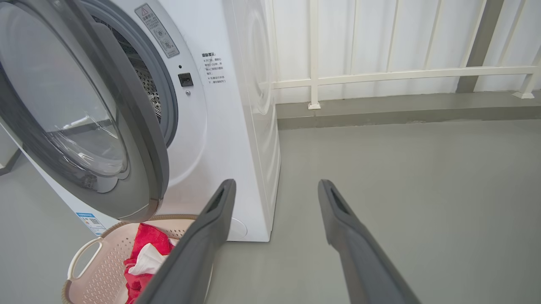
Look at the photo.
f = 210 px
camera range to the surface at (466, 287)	43.5 cm.
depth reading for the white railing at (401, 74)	110.6 cm.
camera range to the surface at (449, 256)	49.9 cm.
